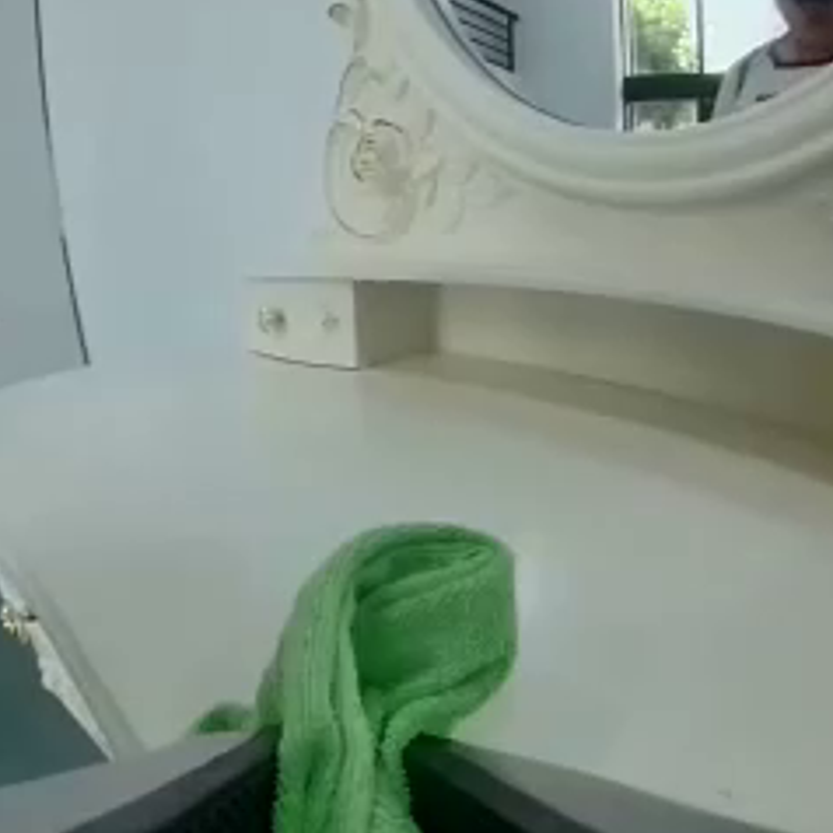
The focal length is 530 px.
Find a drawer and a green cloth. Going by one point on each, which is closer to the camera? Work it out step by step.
Drawer: at (341, 323), depth: about 43.0 cm
Green cloth: at (404, 628), depth: about 11.4 cm
Compare the depths: 11.4 < 43.0
Closer: green cloth
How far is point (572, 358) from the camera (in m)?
0.41
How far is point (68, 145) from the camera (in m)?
1.10
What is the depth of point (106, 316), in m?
1.21
